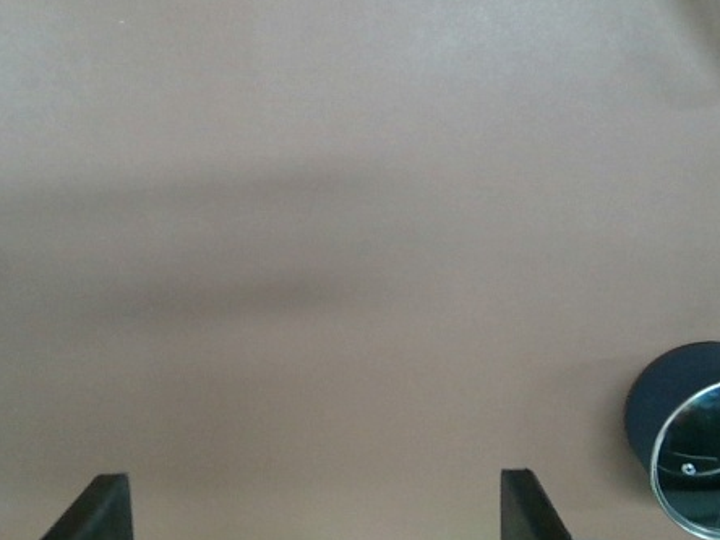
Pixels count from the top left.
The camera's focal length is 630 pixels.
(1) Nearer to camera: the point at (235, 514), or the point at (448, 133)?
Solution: The point at (448, 133)
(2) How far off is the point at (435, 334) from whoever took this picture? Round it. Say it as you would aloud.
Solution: Sixty-three centimetres
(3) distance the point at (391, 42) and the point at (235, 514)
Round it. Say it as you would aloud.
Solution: Fifty-three centimetres
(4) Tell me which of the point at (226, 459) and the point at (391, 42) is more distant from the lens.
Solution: The point at (226, 459)
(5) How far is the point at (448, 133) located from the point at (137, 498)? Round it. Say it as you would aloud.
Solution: Fifty-three centimetres
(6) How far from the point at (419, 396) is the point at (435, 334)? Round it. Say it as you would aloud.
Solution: Seven centimetres
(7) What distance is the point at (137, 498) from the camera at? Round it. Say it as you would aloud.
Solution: Seventy-one centimetres
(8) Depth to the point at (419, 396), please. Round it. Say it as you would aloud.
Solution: Sixty-six centimetres
